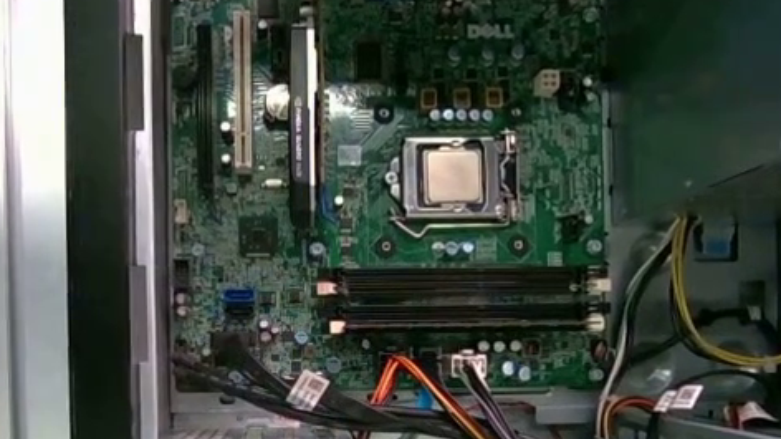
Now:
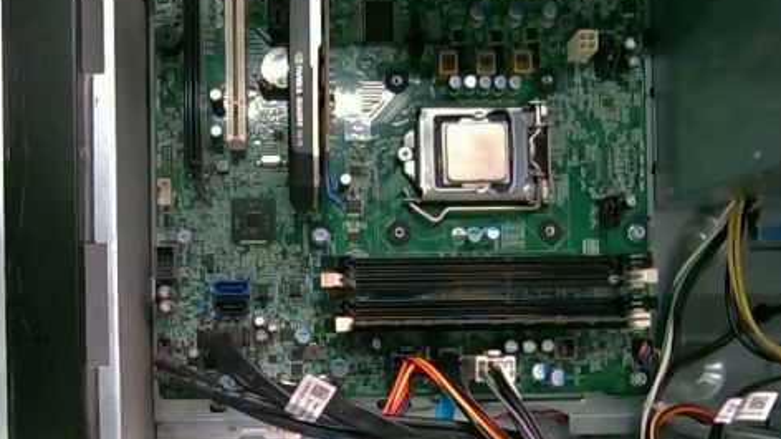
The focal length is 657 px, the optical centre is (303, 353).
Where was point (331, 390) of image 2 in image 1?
[326, 383]
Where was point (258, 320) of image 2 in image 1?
[263, 323]
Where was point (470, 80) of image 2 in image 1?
[448, 113]
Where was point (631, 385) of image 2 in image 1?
[589, 380]
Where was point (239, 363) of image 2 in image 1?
[246, 361]
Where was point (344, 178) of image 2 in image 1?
[338, 199]
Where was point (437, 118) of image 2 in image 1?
[419, 146]
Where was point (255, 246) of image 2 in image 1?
[260, 258]
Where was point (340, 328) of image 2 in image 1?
[333, 330]
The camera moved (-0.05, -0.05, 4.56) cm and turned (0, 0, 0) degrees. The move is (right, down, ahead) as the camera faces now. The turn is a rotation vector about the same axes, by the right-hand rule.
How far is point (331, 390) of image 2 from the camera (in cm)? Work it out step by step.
Same point in image 1: (326, 383)
Lens distortion: small
Corrected for the turn = (326, 383) rotated by (0, 0, 0) degrees = (326, 383)
Shift in y = 383 - 390 = -7 px, too small to triangulate
Depth by eye ≈ 24.8 cm
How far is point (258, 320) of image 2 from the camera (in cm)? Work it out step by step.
Same point in image 1: (263, 323)
Lens distortion: small
Corrected for the turn = (263, 323) rotated by (0, 0, 0) degrees = (263, 323)
Shift in x = 263 - 258 = 5 px, too small to triangulate
Depth by eye ≈ 31.1 cm
